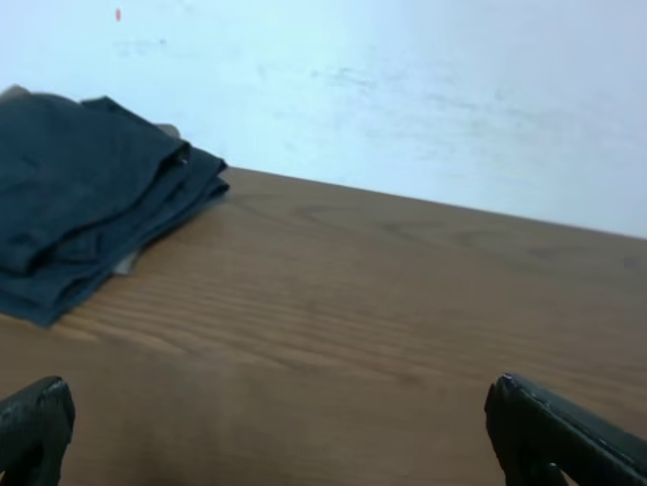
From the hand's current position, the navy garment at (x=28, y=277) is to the left.
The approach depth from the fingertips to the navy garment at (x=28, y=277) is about 0.211 m.
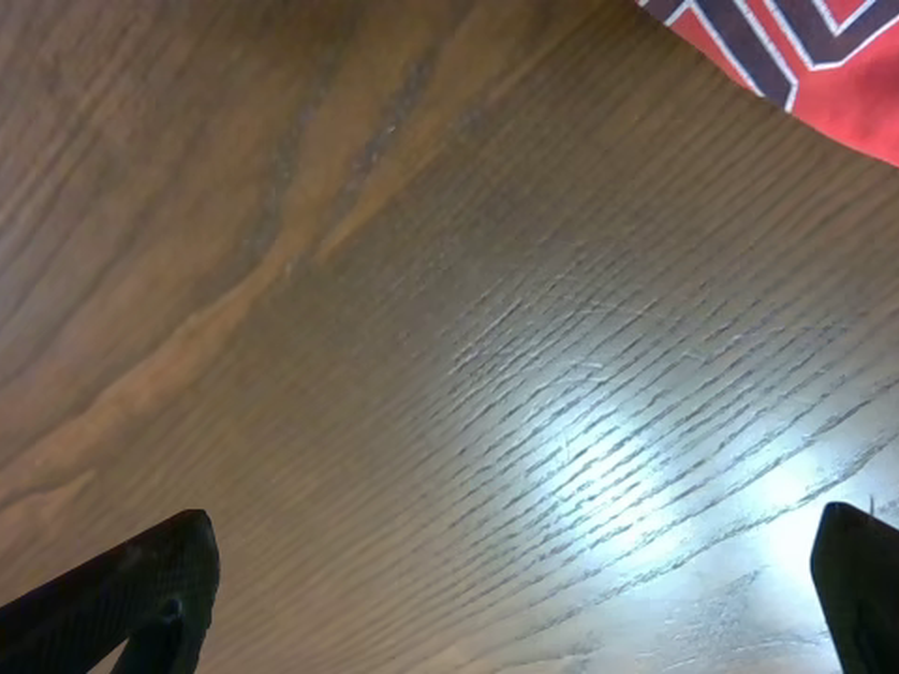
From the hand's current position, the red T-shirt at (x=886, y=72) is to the right.
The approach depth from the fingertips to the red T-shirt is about 0.096 m.
